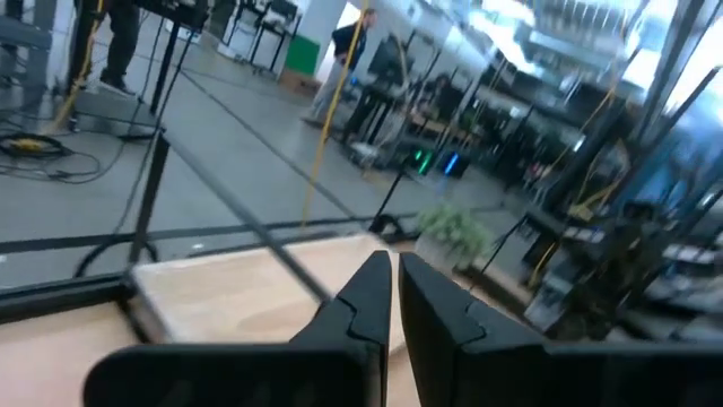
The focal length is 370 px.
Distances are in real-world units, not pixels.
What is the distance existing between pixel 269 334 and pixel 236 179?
2470mm

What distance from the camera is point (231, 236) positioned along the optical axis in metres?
2.046

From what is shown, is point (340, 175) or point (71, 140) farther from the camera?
point (340, 175)

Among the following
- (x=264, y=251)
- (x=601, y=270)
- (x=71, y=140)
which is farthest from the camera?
(x=71, y=140)

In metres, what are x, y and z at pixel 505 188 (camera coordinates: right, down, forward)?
(1.647, -0.217, 4.267)

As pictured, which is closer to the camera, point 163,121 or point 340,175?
point 163,121

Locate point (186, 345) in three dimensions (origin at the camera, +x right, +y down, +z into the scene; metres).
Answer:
(-0.018, 0.014, 0.036)

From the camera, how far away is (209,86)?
4.253 metres

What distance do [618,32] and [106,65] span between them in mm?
4081

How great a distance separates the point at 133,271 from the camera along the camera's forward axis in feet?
1.091

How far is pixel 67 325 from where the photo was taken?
0.308 metres

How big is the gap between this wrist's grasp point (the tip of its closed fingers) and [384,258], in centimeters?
1.1

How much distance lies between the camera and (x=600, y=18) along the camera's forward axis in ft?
10.714

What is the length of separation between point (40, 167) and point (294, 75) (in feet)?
11.935

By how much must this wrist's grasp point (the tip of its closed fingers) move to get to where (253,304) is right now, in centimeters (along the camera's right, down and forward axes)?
(-12.2, 7.9, 25.7)

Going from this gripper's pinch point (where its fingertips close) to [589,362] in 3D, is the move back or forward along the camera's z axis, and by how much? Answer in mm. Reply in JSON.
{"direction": "back", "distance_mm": 74}

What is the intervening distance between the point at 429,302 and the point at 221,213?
229.1 cm

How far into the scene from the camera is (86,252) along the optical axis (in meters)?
1.447

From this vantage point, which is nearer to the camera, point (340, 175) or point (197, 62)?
point (340, 175)

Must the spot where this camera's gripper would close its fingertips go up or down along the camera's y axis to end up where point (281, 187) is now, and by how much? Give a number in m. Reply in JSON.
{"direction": "up", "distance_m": 0.174}

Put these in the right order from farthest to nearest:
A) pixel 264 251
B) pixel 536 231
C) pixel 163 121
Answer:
1. pixel 163 121
2. pixel 536 231
3. pixel 264 251

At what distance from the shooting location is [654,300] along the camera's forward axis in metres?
0.941

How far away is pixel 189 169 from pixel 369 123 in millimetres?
2350

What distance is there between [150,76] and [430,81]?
2.737 metres

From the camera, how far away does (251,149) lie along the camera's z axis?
10.683ft

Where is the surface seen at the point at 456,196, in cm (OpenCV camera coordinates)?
(106.8, -12.3, 423.6)

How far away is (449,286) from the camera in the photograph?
0.265 feet
